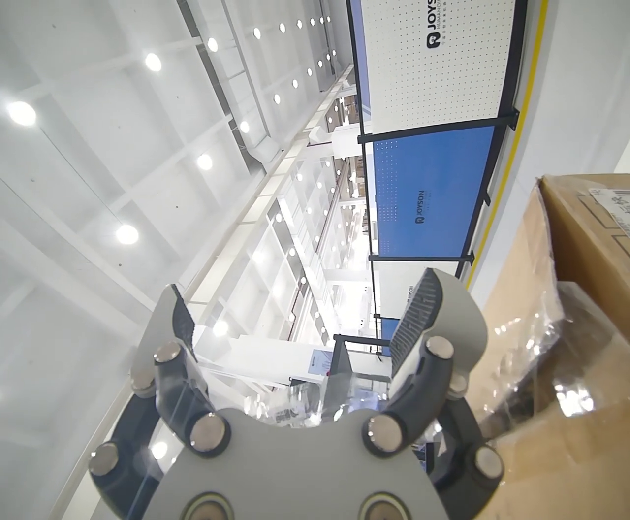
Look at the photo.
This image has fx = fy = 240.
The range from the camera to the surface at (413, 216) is 237.8 centimetres.
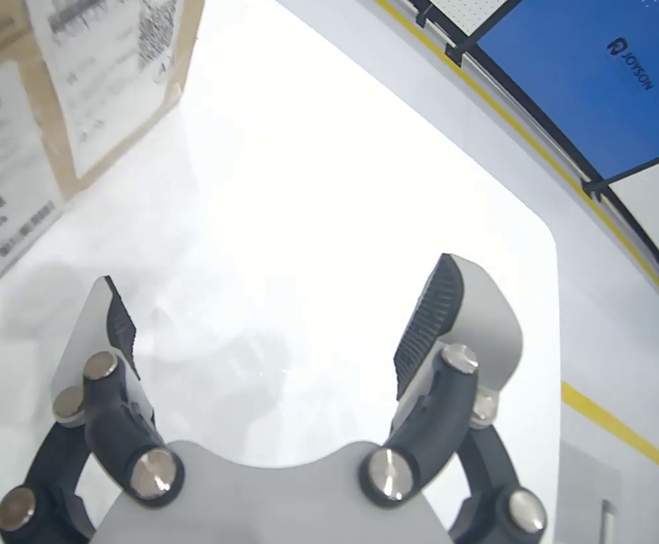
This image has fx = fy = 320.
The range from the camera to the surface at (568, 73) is 189.5 centimetres.
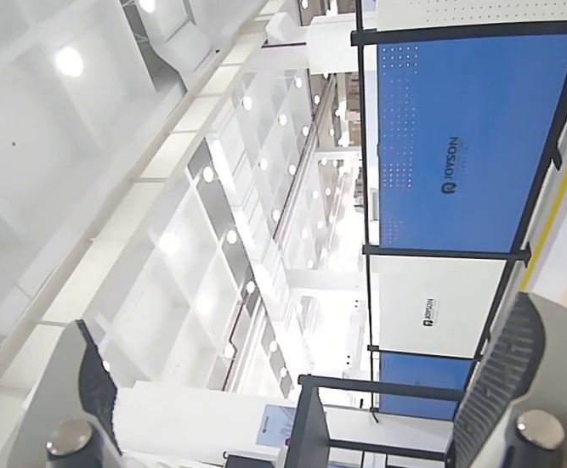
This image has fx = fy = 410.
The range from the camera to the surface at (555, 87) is 202.6 centimetres.
